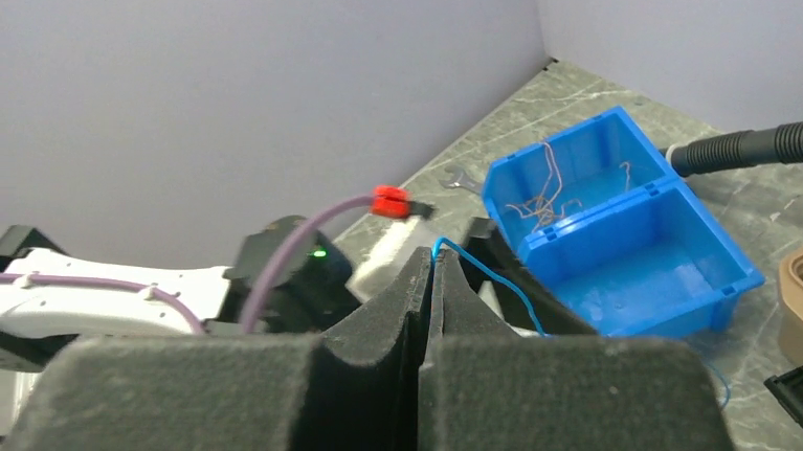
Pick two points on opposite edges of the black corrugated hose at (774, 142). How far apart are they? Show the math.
Physical span ≈ 4.0 cm
Opposite edges: (773, 127), (777, 163)
Apparent span = √((777 − 773)² + (163 − 127)²) = 36 px
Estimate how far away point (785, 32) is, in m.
0.53
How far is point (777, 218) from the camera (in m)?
0.59
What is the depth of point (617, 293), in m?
0.61
